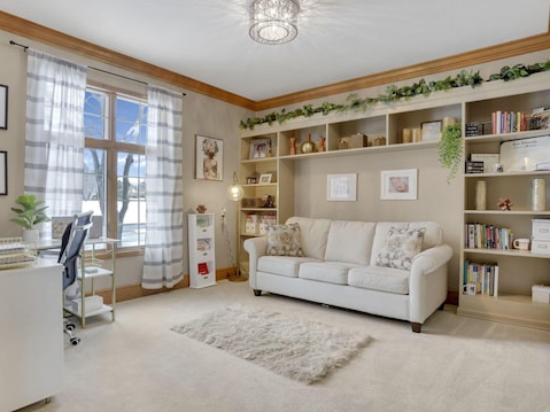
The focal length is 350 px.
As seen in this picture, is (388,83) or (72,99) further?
(388,83)

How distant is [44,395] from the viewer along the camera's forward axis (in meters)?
1.96

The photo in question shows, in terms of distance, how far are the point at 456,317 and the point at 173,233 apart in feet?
10.7

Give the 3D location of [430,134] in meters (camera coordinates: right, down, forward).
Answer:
(1.75, -0.80, 4.04)

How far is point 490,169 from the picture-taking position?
3.63m

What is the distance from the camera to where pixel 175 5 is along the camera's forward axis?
9.43ft

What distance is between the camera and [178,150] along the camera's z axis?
448cm

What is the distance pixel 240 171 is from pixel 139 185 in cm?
171

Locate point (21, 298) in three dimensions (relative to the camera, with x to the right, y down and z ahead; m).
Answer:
(-1.36, 0.50, 1.89)

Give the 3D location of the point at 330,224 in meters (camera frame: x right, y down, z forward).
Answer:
(0.71, 0.24, 4.59)

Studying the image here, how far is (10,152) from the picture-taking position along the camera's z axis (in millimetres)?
3164

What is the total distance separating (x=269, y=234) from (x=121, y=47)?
8.73 ft

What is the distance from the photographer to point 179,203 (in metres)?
4.50

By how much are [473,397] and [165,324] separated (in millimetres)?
2499

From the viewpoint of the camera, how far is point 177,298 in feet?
13.7

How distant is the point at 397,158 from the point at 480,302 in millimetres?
1853

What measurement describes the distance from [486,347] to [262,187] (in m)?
3.69

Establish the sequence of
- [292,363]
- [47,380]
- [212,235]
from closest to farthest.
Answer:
[47,380] → [292,363] → [212,235]

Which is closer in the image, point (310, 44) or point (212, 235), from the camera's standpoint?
point (310, 44)

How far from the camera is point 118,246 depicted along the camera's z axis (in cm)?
411

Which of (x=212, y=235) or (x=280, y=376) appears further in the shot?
(x=212, y=235)

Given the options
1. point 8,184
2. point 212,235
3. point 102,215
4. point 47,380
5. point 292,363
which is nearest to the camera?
point 47,380

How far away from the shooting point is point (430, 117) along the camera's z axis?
420 centimetres
